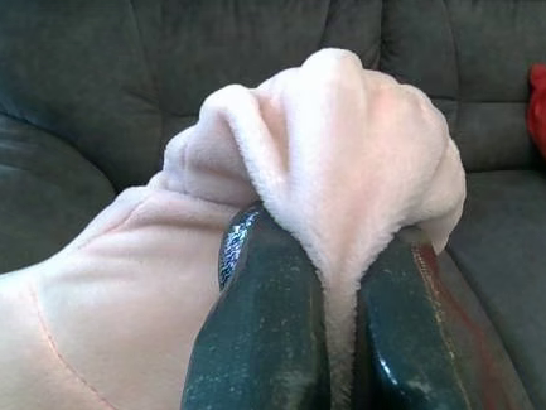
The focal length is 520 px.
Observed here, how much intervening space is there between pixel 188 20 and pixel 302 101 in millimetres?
730

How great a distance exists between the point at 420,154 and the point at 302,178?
0.077ft

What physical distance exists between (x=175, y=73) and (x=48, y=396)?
0.711m

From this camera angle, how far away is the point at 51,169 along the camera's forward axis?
0.687m

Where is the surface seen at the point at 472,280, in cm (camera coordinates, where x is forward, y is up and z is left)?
(68.1, -10.1, -26.6)

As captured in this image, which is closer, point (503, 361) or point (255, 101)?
point (255, 101)

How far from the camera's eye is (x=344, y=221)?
72 millimetres

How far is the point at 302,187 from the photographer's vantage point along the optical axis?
0.248 ft

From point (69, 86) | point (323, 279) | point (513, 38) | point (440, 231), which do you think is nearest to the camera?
point (323, 279)

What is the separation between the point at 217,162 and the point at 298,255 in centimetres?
4.6

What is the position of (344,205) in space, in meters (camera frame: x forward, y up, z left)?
(0.074, 0.000, -0.010)

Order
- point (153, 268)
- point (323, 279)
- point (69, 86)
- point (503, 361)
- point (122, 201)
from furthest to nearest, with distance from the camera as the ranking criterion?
1. point (69, 86)
2. point (503, 361)
3. point (122, 201)
4. point (153, 268)
5. point (323, 279)

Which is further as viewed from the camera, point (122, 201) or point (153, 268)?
point (122, 201)

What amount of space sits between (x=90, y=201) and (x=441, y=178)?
67.5 centimetres

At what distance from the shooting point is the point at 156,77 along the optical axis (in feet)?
2.493

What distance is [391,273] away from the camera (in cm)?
6.6

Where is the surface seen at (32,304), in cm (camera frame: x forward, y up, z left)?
(11.7, -2.3, 5.5)

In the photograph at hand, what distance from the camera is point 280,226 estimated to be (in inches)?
2.96

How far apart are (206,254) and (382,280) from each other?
58 mm

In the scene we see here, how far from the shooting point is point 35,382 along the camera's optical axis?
4.09 inches

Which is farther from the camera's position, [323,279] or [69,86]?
[69,86]

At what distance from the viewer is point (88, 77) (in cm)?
73.1

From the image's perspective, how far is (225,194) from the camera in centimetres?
11.3
